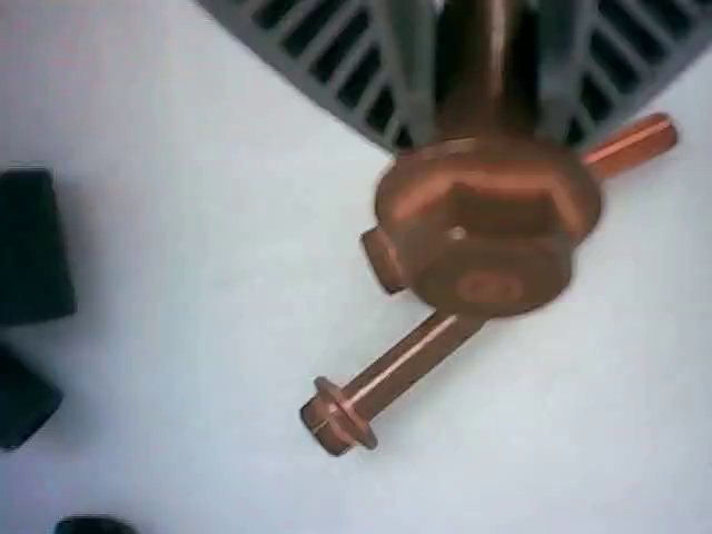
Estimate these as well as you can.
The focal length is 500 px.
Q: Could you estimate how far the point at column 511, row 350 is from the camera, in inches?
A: 10.0
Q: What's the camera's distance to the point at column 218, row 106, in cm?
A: 26.9
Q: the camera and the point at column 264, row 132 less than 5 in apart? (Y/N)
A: N
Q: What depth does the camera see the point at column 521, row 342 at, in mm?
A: 254
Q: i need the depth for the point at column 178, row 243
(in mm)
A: 261
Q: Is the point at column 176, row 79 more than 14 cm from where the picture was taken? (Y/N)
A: Y
